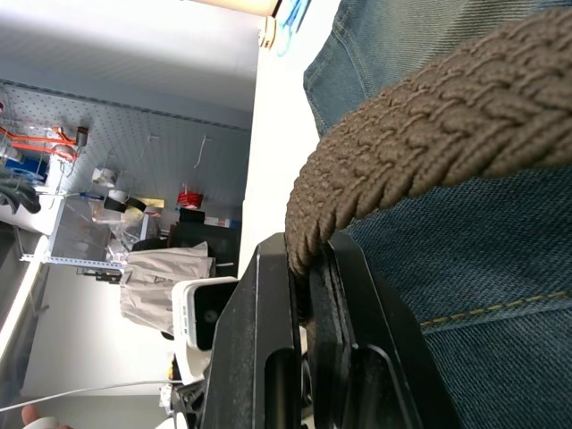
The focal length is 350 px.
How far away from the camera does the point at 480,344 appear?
0.10 meters

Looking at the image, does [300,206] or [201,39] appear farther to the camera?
[201,39]

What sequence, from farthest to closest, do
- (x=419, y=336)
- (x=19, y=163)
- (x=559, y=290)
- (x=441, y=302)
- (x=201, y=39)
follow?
(x=19, y=163) > (x=201, y=39) > (x=441, y=302) > (x=559, y=290) > (x=419, y=336)

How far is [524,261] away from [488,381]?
0.04m

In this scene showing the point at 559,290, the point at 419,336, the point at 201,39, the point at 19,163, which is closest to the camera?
the point at 419,336

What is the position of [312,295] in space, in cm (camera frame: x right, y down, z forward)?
(0.6, 1.7, 6.7)

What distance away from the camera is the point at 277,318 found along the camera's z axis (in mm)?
61

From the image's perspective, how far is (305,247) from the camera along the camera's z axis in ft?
0.23

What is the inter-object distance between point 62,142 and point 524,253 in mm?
1127

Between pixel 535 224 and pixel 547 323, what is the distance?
0.087 feet

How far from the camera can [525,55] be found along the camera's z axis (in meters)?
0.05

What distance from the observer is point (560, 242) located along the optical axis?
8.9 centimetres

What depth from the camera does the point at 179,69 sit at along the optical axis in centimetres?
88.7

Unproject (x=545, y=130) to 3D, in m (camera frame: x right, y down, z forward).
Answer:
(0.040, -0.012, 0.051)

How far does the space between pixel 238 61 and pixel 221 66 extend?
0.156 ft

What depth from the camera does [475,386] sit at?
0.10 metres

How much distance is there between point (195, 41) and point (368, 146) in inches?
34.83

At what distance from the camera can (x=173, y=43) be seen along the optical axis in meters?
0.83

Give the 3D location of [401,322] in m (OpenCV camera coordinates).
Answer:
(0.021, 0.021, 0.062)

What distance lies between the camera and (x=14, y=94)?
866mm

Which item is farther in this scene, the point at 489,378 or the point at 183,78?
the point at 183,78

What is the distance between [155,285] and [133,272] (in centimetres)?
9.3
